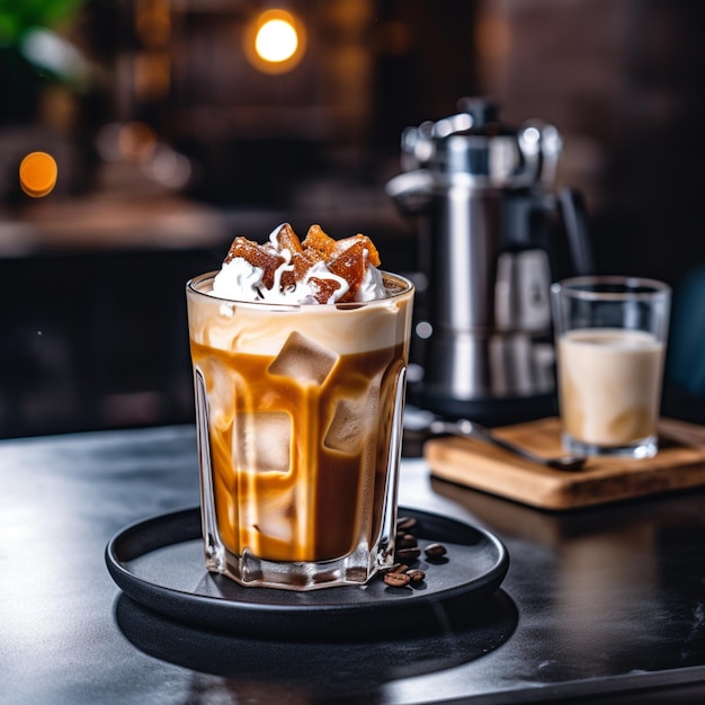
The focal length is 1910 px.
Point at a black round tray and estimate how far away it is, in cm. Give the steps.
Location: (287, 613)
Edges: (112, 576), (497, 586)
Apparent size = √((497 − 112)² + (586 − 576)²) = 385 px
True size ≈ 15.5 cm
Depth = focal length × true size ÷ apparent size = 1910 × 15.5 ÷ 385 = 76.9 cm
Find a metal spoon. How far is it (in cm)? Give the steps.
Location: (492, 439)
Edges: (416, 417), (580, 466)
Apparent size = √((580 − 416)² + (466 − 417)²) = 171 px
True size ≈ 9.0 cm
Depth = focal length × true size ÷ apparent size = 1910 × 9.0 ÷ 171 = 100.5 cm
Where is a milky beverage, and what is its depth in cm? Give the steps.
Location: (300, 409)
Edges: (286, 226), (296, 588)
Apparent size = √((296 − 286)² + (588 − 226)²) = 362 px
True size ≈ 14.8 cm
Depth = focal length × true size ÷ apparent size = 1910 × 14.8 ÷ 362 = 78.1 cm
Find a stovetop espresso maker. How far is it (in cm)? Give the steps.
Location: (488, 260)
Edges: (481, 98), (494, 425)
Apparent size = √((494 − 481)² + (425 − 98)²) = 327 px
True size ≈ 18.8 cm
Depth = focal length × true size ÷ apparent size = 1910 × 18.8 ÷ 327 = 109.8 cm
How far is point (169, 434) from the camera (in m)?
1.047
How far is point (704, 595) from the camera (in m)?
0.799
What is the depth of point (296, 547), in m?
0.787
